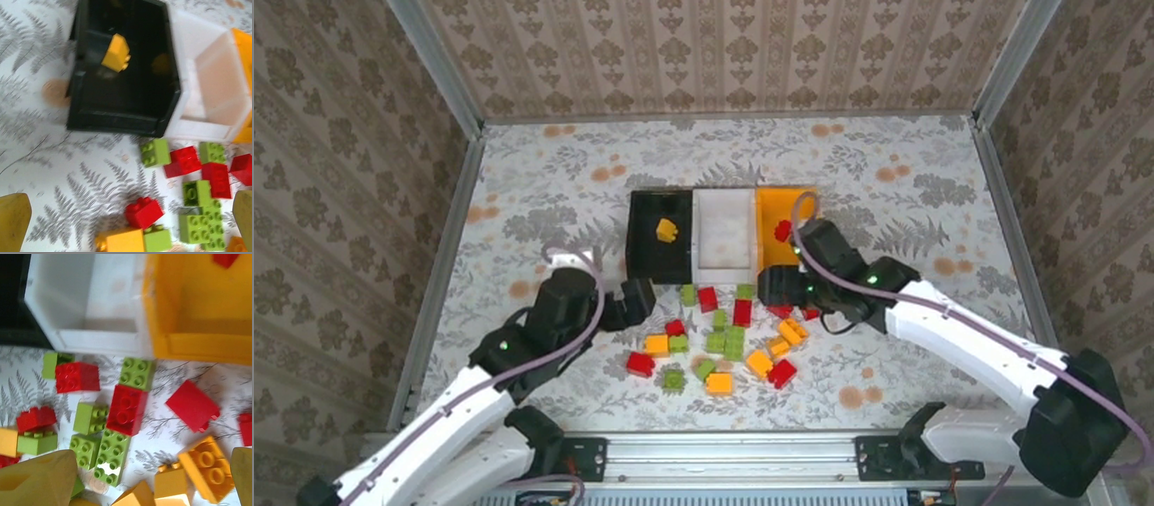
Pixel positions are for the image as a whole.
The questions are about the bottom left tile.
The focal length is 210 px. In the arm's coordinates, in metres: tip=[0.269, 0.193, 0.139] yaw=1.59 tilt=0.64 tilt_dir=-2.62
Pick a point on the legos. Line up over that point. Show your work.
Legos: pixel (126, 409)
Spot straight below the gripper: (188, 431)
Offset right in the image ≈ -0.067 m
Offset up in the image ≈ 0.020 m
Image right, in the arm's axes = (cos(yaw), sin(yaw)) = (cos(1.59), sin(1.59)) = (-0.019, 1.000)
Image up, in the arm's axes = (-sin(yaw), cos(yaw)) = (-1.000, -0.019)
Move = offset right × image right + offset up × image up = -0.067 × (-0.019, 1.000) + 0.020 × (-1.000, -0.019) = (-0.019, -0.067) m
New position = tip + move = (0.269, 0.193) + (-0.019, -0.067) = (0.250, 0.126) m
Distance to move = √((-0.019)² + (-0.067)²) = 0.070 m
Lined up before the move (within 0.02 m)? 0.070 ≥ 0.02, so no
